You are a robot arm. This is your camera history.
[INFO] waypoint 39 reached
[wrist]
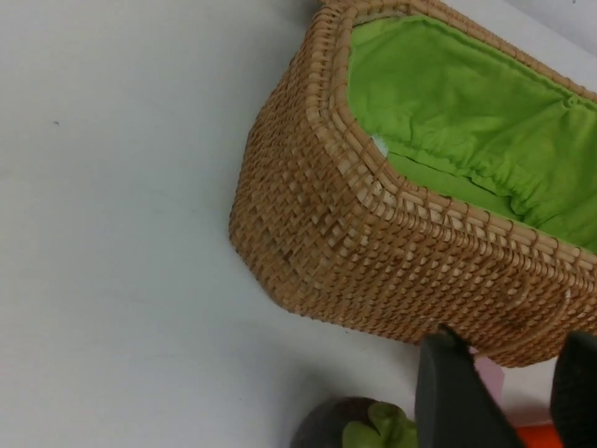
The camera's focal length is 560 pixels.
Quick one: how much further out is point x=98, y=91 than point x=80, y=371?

About 95 mm

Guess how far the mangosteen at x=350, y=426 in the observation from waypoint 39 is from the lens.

About 275 mm

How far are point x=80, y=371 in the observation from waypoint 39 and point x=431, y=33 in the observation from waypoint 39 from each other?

About 276 mm

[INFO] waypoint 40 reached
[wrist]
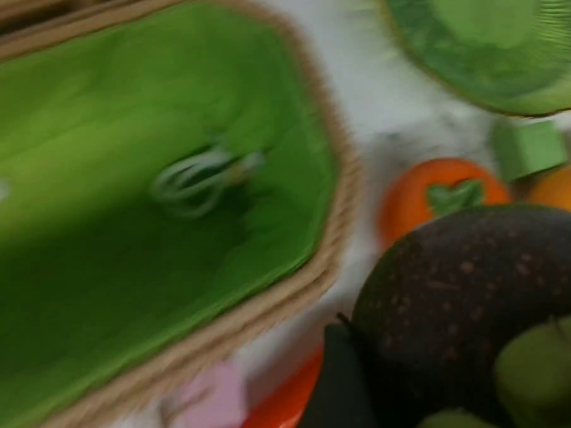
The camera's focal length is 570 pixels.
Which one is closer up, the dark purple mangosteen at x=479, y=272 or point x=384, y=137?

The dark purple mangosteen at x=479, y=272

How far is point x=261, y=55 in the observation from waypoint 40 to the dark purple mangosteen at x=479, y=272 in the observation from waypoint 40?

About 227 mm

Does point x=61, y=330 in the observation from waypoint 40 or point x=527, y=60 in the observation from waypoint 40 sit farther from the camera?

Point x=527, y=60 in the observation from waypoint 40

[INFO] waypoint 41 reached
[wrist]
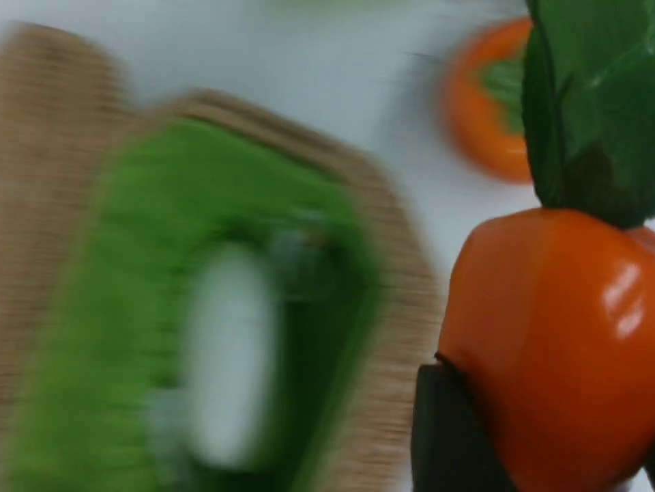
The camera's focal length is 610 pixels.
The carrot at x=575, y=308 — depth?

About 92 mm

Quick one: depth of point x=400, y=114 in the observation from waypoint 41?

About 393 mm

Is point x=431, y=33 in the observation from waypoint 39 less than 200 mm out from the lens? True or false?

False

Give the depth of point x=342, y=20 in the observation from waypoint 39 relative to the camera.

About 310 mm

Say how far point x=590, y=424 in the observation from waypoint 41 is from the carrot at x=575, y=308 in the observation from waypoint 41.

About 18 mm

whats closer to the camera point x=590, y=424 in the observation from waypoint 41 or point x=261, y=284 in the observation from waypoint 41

Point x=590, y=424 in the observation from waypoint 41

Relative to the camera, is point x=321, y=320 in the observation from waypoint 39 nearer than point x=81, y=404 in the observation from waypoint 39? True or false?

False

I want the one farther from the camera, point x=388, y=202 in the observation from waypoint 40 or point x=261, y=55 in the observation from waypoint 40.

Point x=388, y=202 in the observation from waypoint 40

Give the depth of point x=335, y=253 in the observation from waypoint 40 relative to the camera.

About 273 mm

